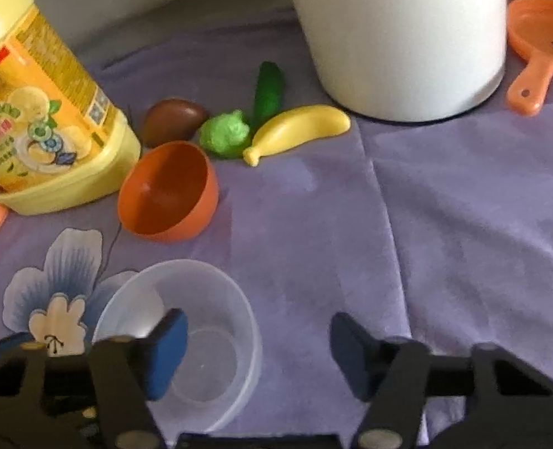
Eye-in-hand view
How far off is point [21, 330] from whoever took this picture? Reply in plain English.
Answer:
That's 0.270 m.
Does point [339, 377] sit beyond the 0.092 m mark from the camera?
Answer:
yes
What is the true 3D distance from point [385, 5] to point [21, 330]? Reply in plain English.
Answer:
approx 0.334 m
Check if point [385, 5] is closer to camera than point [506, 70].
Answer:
yes
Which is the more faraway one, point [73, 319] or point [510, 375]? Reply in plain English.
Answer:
I'd go with point [73, 319].
